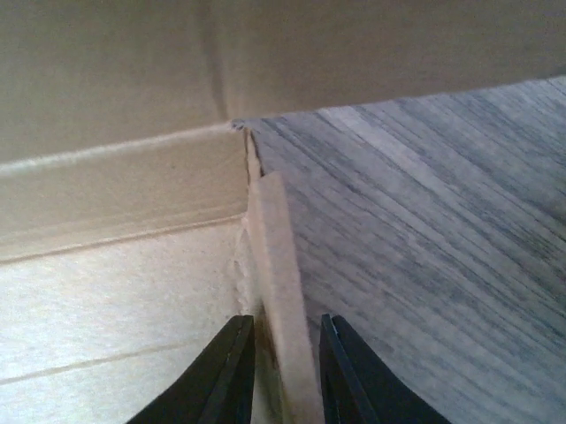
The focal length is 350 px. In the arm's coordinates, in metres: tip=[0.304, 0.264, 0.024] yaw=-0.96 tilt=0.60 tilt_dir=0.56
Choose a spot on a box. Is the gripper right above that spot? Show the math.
Box: at (146, 230)
Where the gripper would land: (287, 336)
Gap right in the image ~ -0.043 m
Gap up in the image ~ 0.030 m
Image right, in the arm's axes = (cos(yaw), sin(yaw)) = (cos(-0.96), sin(-0.96)) = (0.574, -0.819)
Image up, in the arm's axes = (-sin(yaw), cos(yaw)) = (0.819, 0.574)
Move = gap right * image right + gap up * image up = -0.043 * (0.574, -0.819) + 0.030 * (0.819, 0.574) = (0.000, 0.052) m
New position = tip + move = (0.304, 0.264) + (0.000, 0.052) = (0.304, 0.316) m
Length of the move = sqrt(0.000**2 + 0.052**2) = 0.052 m
Lined up (within 0.02 m)? 0.052 >= 0.02, so no
